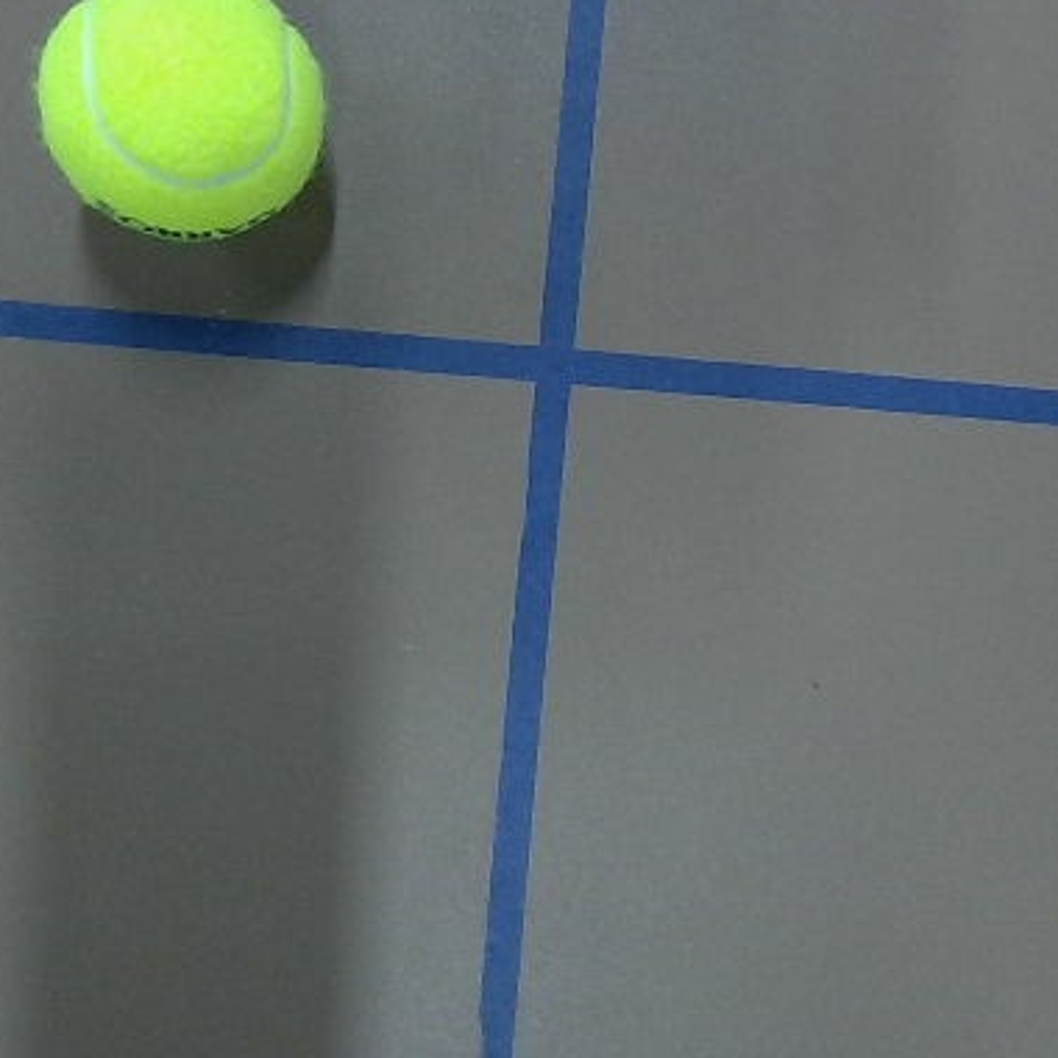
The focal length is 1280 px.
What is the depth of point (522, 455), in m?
0.362
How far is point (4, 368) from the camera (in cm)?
35.5
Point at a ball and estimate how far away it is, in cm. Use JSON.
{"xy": [179, 96], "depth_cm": 29.9}
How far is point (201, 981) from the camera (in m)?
0.351
